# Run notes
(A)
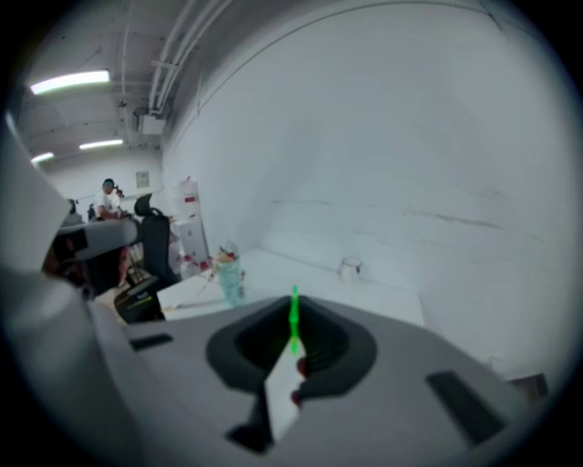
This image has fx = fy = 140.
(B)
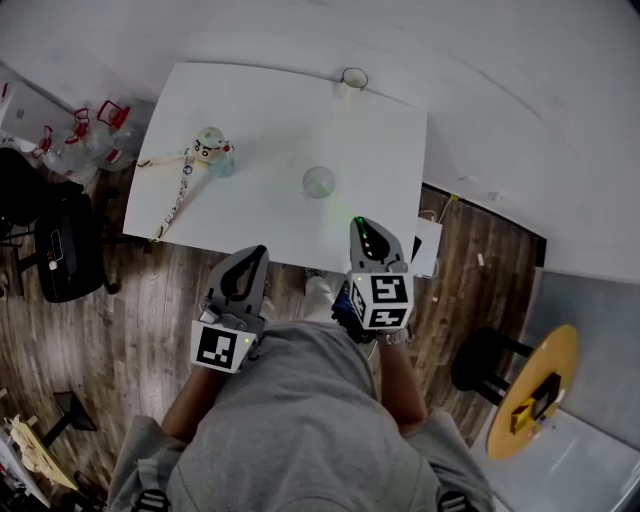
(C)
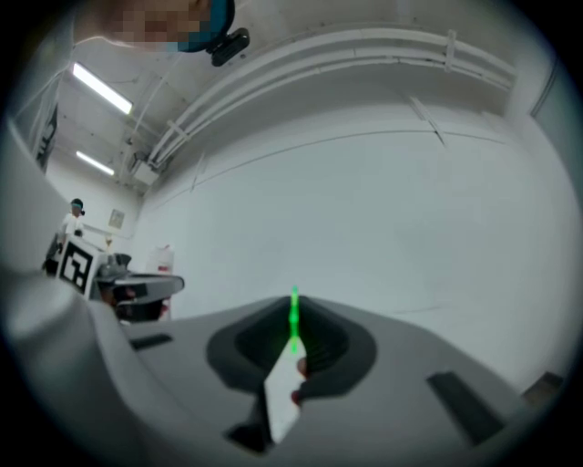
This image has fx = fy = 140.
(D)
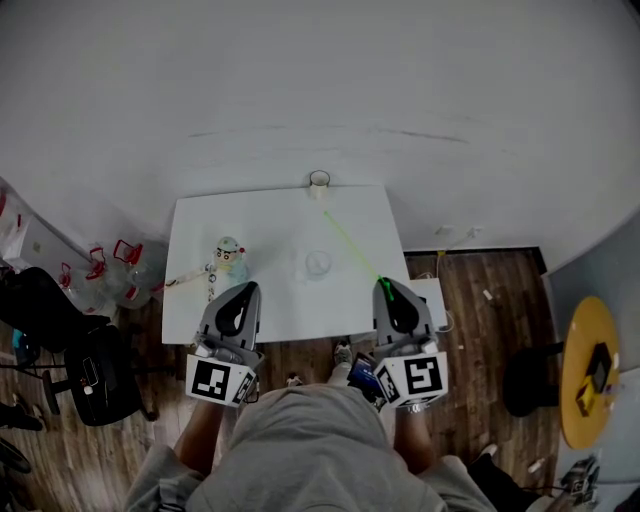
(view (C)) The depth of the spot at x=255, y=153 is 46.3 inches.
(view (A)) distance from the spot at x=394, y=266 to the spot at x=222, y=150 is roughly 53.1 inches
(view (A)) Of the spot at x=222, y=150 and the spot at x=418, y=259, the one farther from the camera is the spot at x=222, y=150.
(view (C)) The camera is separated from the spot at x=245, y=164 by 46.6 inches.
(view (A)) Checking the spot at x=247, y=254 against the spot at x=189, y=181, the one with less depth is the spot at x=247, y=254.
